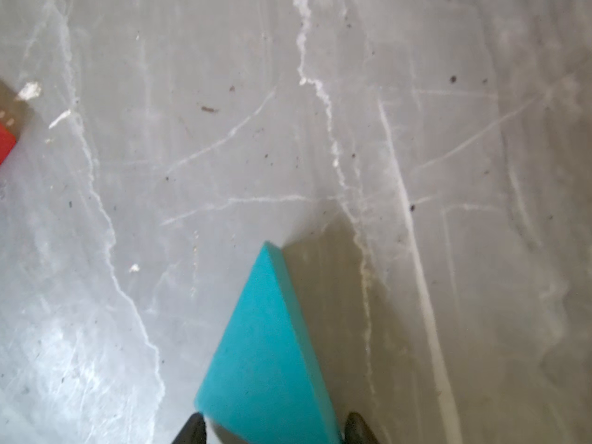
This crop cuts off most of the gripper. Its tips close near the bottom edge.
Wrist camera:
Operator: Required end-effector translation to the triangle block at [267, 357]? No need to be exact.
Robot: 0 in right, 1 in up, 0 in forward
